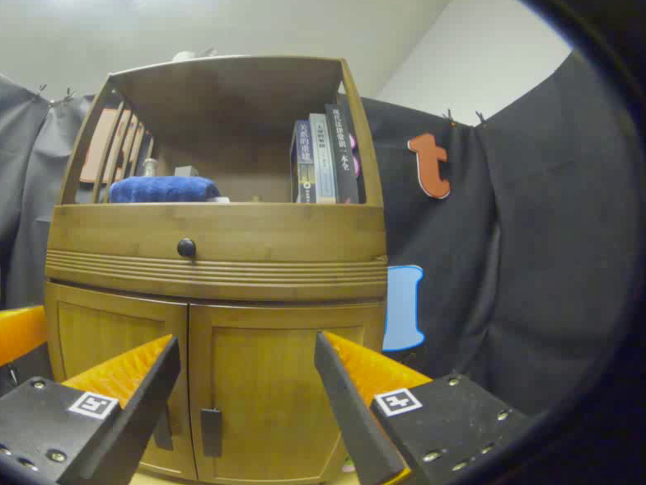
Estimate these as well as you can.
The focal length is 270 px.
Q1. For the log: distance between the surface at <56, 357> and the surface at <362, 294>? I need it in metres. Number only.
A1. 0.466

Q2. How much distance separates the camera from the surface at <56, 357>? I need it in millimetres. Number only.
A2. 204

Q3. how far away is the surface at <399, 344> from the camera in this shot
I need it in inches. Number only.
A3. 30.8

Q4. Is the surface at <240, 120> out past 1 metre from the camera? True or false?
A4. false

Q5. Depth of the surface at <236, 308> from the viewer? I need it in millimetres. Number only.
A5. 296

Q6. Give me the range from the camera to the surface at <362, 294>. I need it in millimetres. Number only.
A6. 327

